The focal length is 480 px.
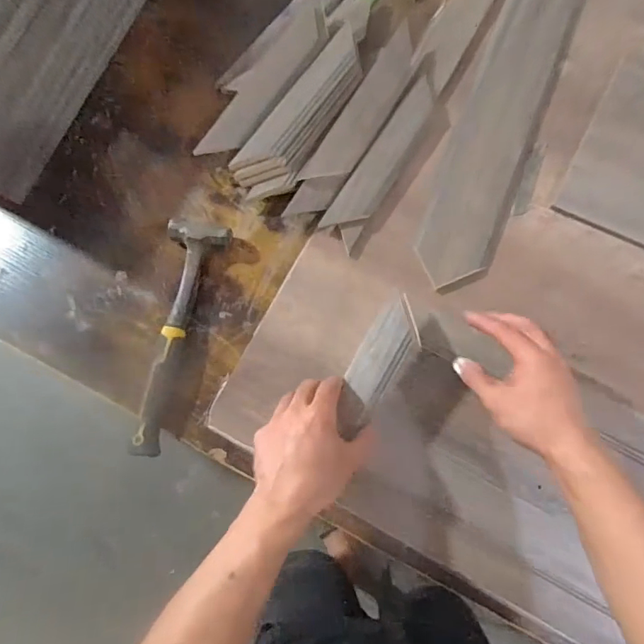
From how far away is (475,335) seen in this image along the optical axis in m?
0.53

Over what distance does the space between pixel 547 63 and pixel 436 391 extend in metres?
0.42

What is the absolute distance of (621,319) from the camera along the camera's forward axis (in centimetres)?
54.7

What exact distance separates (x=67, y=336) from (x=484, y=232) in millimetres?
510

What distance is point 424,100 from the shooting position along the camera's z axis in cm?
60.1

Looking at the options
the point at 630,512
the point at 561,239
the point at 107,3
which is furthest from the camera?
the point at 107,3

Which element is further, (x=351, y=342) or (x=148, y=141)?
(x=148, y=141)

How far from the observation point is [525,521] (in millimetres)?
492

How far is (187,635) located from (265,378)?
27.4cm

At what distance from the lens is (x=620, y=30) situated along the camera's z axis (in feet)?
2.05

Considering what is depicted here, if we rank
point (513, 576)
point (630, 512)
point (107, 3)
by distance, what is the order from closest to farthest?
point (630, 512) < point (513, 576) < point (107, 3)

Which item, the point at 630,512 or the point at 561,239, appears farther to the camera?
the point at 561,239

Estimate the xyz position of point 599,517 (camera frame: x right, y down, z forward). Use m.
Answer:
(0.214, 0.153, 0.368)

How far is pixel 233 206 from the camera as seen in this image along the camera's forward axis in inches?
23.69

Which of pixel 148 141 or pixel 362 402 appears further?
pixel 148 141

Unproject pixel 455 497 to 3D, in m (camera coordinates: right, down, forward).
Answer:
(0.142, 0.190, 0.506)

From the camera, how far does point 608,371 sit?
53.7cm

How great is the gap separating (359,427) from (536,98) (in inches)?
17.57

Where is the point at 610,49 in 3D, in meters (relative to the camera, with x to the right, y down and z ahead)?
(0.348, -0.326, 0.620)

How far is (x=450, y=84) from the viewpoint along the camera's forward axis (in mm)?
605

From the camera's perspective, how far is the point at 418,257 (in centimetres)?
57.0

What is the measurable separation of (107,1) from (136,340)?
16.55 inches

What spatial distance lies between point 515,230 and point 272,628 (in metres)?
0.56
